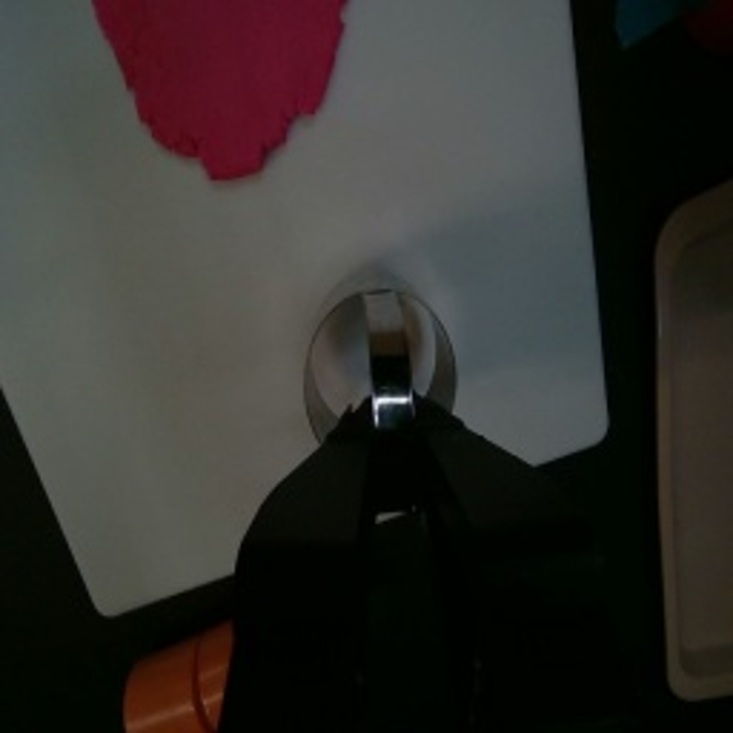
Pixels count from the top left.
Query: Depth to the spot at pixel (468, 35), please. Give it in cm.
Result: Its depth is about 18.1 centimeters.
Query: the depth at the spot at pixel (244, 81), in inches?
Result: That's 7.0 inches.
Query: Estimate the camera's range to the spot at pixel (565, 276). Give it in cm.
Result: Somewhere near 20.8 centimeters.
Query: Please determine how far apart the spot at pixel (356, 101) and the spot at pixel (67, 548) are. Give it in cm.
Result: About 21.5 centimeters, straight-line.
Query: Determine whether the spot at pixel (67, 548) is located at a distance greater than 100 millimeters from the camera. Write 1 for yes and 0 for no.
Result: 1
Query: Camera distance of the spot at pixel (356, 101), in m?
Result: It's about 0.184 meters away.
